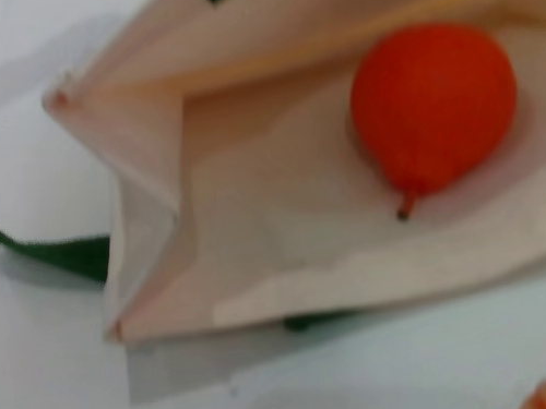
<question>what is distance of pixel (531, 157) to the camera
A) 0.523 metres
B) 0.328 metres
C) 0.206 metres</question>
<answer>B) 0.328 metres</answer>
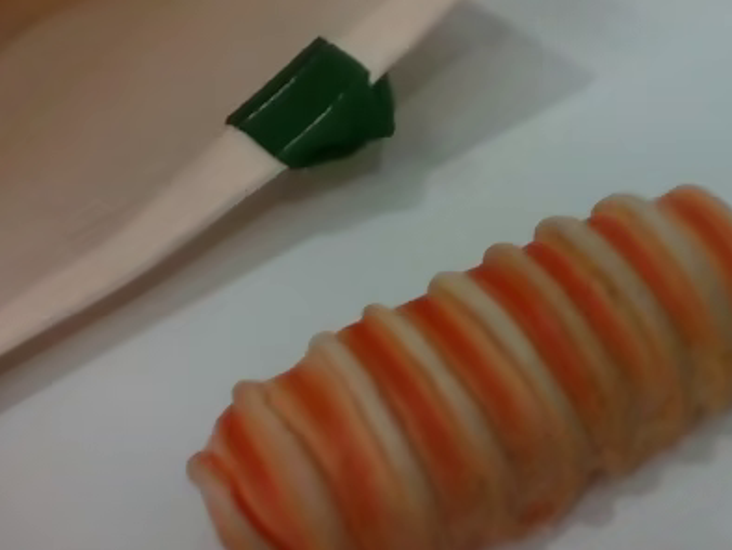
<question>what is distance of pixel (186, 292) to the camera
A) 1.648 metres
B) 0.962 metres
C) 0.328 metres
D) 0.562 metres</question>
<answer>C) 0.328 metres</answer>
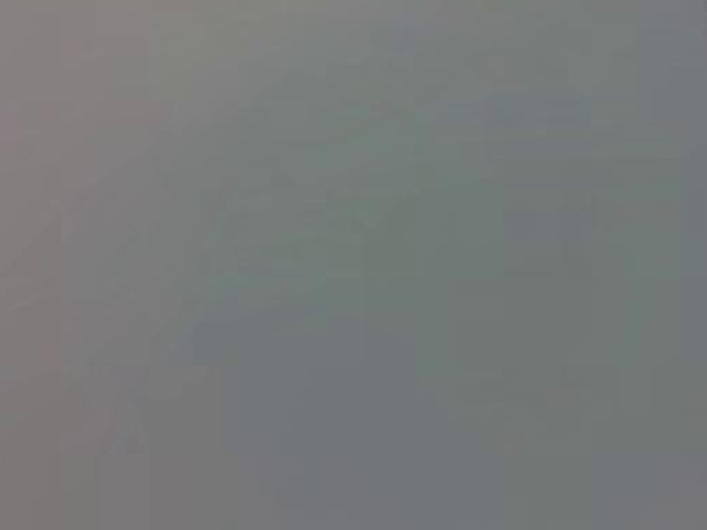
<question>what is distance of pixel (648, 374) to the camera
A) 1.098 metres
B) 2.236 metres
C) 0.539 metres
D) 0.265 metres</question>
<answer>D) 0.265 metres</answer>
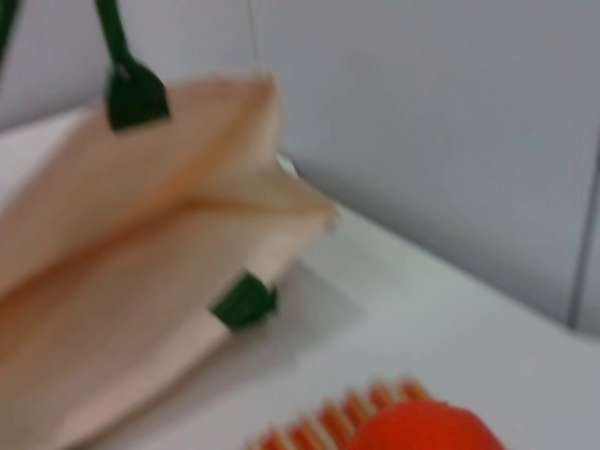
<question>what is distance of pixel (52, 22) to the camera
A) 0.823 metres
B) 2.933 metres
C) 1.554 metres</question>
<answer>A) 0.823 metres</answer>
